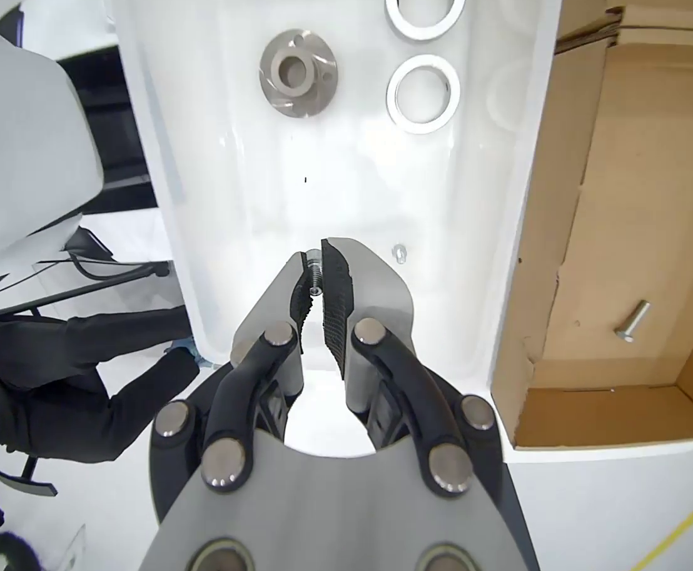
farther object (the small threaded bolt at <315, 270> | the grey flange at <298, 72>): the grey flange
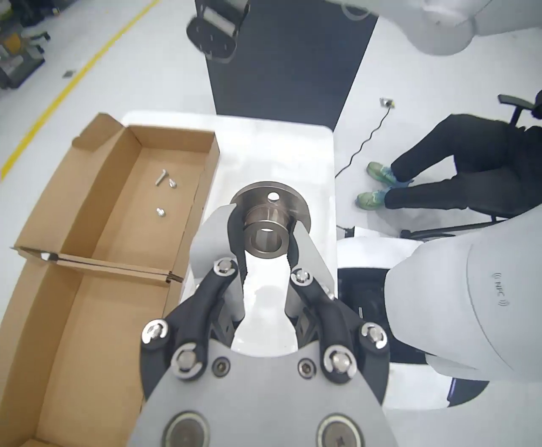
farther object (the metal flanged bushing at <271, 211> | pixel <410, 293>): pixel <410, 293>
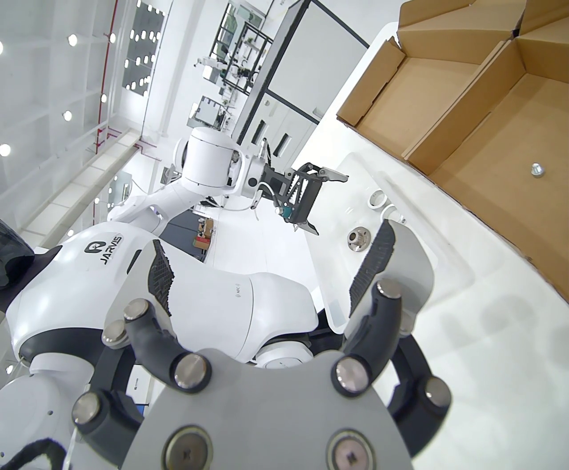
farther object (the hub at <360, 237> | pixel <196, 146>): the hub at <360, 237>
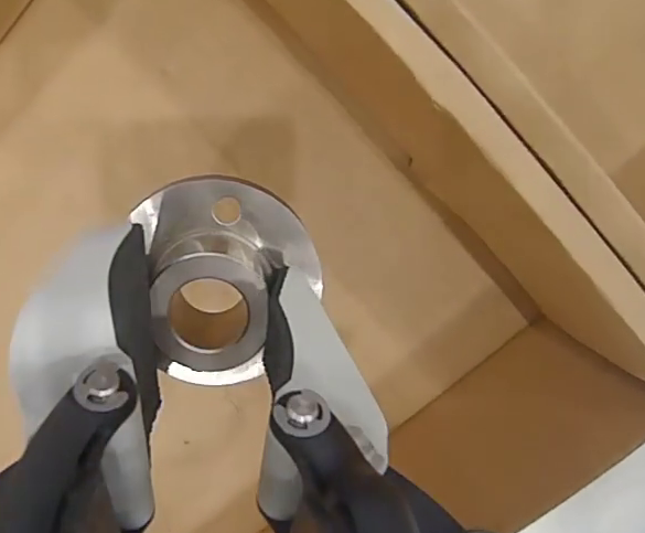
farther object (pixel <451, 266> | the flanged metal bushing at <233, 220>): pixel <451, 266>
